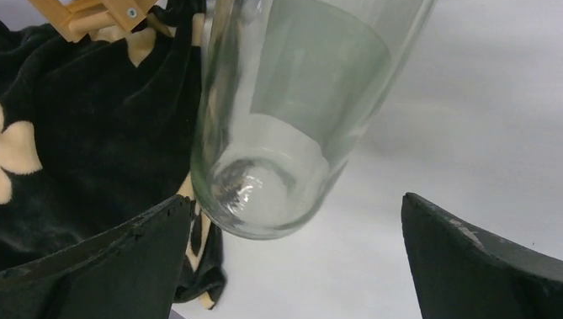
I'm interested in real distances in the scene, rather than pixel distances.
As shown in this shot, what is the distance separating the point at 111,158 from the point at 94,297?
1.071 ft

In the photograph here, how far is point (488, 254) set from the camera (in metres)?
0.084

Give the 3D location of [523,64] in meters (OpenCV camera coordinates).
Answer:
(0.172, -0.067, 0.247)

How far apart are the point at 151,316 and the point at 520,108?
0.876ft

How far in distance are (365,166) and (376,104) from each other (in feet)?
0.194

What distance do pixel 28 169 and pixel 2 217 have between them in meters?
0.061

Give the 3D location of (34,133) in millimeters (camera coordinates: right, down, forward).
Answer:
(-218, -23, 332)

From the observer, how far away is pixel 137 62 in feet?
1.403

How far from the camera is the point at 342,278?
372mm

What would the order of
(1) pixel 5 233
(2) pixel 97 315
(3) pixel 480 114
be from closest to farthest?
(2) pixel 97 315 < (3) pixel 480 114 < (1) pixel 5 233

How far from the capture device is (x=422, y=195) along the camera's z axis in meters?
0.306

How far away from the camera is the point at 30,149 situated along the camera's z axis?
1.044ft

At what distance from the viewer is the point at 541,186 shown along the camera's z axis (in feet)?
0.814

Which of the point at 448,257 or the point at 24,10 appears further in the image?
the point at 24,10

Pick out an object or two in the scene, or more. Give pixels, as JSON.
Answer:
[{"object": "pale label", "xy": [316, 63]}]

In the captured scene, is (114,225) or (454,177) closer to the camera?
(454,177)

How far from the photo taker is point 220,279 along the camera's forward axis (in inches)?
19.36

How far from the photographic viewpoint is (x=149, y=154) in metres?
0.398
